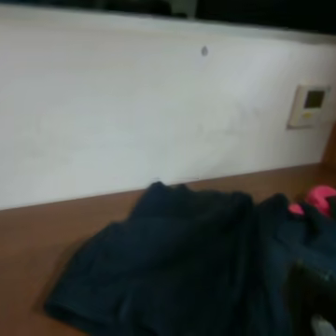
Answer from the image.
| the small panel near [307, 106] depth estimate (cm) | 95.4 |
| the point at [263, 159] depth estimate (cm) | 95.5 |
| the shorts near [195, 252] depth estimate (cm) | 51.5 |
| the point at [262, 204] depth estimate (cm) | 66.6 |
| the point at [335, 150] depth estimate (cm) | 110.3 |
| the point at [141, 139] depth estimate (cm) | 70.9 |
